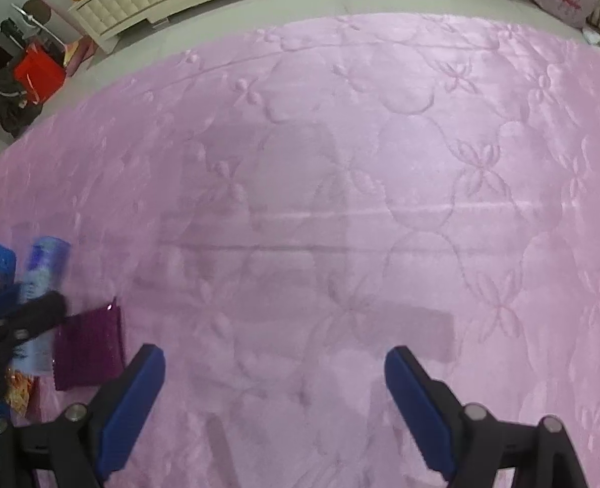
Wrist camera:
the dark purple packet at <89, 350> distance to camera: 165 millimetres
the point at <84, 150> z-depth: 237 millimetres
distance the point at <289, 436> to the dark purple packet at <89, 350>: 145 millimetres
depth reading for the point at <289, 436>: 128 millimetres
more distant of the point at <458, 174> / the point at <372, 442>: The point at <458, 174>
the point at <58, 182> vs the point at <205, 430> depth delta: 99 millimetres
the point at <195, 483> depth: 126 millimetres
